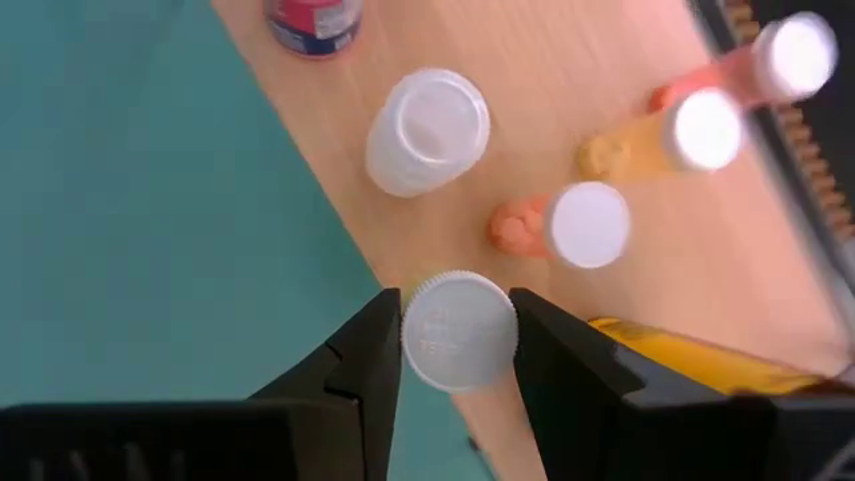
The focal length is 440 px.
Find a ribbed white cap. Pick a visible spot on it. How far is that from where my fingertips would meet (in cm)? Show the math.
Where the fingertips would meet: pixel (467, 312), depth ≈ 10.9 cm
Ribbed white cap: pixel (457, 329), depth ≈ 9.5 cm
Ahead = object depth - fingertip depth = 9.5 - 10.9 = -1.4 cm
Right of the fingertips ≈ -0.4 cm
Down from the fingertips ≈ 0.1 cm
Straight-line distance = sqrt(ahead^2 + right^2 + down^2) = sqrt((-1.4)^2 + (-0.4)^2 + 0.1^2) = 1.5 cm
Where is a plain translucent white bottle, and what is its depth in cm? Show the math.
Position in the image: (428, 128)
Edges: (381, 110), (474, 163)
Size in the image = sqrt((474 - 381)^2 + (163 - 110)^2) = 107 px
True size ≈ 3.1 cm
Depth = focal length * true size / size in the image = 440 * 3.1 / 107 = 12.7 cm
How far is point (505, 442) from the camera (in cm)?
18.8
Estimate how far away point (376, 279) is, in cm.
18.4
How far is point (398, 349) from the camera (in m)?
0.089
